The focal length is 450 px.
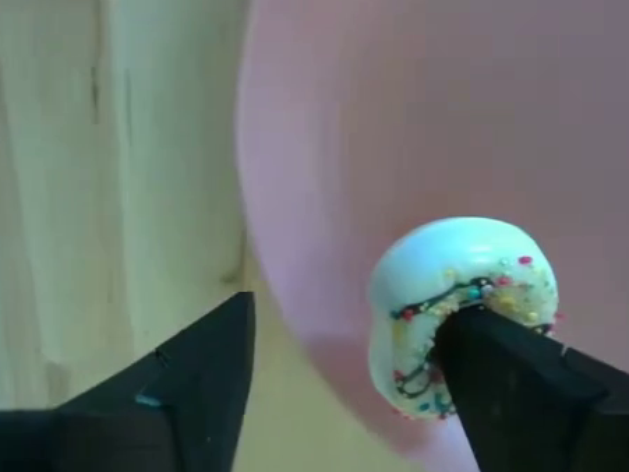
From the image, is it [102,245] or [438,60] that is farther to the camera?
[102,245]

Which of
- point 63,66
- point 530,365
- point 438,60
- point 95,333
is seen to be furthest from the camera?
point 95,333

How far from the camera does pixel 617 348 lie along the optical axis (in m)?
0.120

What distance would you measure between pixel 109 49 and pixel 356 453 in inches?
6.13

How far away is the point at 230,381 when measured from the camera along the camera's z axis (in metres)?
0.081

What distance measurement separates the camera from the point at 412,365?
0.095 meters

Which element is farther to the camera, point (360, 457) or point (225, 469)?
point (360, 457)

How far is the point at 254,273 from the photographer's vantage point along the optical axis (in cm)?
14.8

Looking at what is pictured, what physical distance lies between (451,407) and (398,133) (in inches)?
2.69

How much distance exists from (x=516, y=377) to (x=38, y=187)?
163mm

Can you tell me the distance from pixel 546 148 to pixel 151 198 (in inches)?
4.68

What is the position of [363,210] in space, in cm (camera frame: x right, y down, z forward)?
(1.3, -0.7, 12.5)

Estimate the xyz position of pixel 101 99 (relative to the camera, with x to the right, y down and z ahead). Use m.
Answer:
(-0.069, -0.044, 0.146)

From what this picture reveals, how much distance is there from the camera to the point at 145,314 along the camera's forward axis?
163 mm

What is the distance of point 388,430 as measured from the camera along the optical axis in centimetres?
12.6

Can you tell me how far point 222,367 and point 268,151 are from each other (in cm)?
5.9

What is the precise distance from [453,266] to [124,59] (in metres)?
0.118

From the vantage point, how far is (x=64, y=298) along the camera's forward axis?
6.71 inches

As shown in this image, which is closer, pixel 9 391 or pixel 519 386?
pixel 519 386

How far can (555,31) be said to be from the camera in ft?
0.352

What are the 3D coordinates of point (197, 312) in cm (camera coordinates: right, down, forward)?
(-4.1, 2.7, 15.8)

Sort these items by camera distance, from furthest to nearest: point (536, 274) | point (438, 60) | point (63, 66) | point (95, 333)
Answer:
point (95, 333) → point (63, 66) → point (438, 60) → point (536, 274)

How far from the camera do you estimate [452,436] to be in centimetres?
12.2
